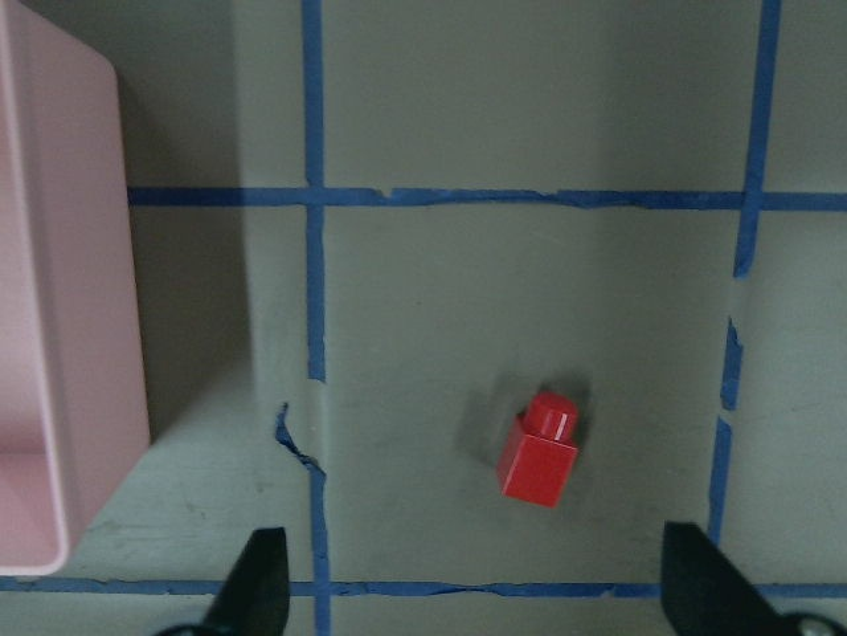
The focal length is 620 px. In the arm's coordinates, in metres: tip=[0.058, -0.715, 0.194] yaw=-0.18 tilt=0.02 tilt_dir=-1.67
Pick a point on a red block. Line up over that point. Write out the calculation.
Red block: at (539, 453)
Where the gripper would land: (447, 373)
Error right in the picture ≈ 0.048 m
Error up in the picture ≈ -0.039 m
Picture right, in the arm's axes = (cos(yaw), sin(yaw)) = (cos(-0.18), sin(-0.18)) = (0.984, -0.179)
Picture up, in the arm's axes = (-sin(yaw), cos(yaw)) = (0.179, 0.984)
Move = error right * picture right + error up * picture up = 0.048 * (0.984, -0.179) + (-0.039) * (0.179, 0.984) = (0.040, -0.047) m
Goal = tip + move = (0.058, -0.715) + (0.040, -0.047) = (0.098, -0.762) m
Distance to move = sqrt(0.040^2 + (-0.047)^2) = 0.062 m
Already lined up (within 0.02 m)? 0.062 >= 0.02, so no
